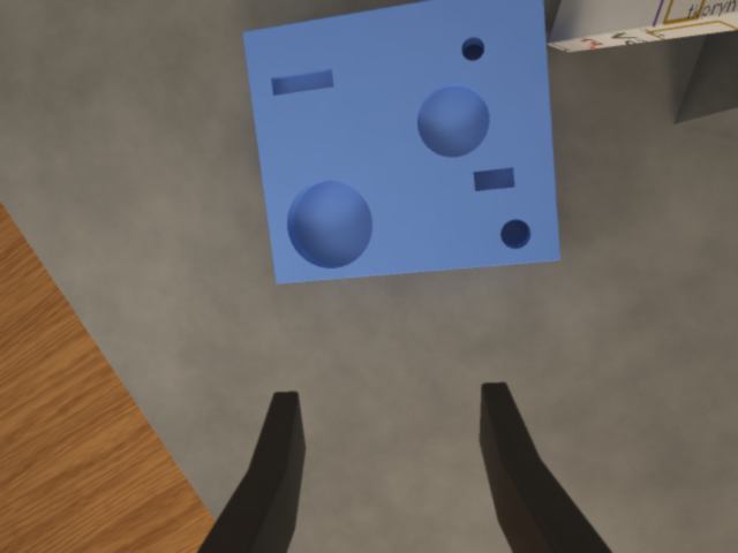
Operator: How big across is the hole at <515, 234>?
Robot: 0.6 inches.
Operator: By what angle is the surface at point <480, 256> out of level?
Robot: 0°.
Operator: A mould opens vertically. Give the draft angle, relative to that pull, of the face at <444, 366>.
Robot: 90°.
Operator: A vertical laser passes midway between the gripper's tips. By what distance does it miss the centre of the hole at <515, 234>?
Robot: 2.0 inches.
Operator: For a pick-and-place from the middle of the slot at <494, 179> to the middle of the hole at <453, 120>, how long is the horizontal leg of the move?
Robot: 1.5 inches.
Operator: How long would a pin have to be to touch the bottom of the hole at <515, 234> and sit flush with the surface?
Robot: 0.7 inches.
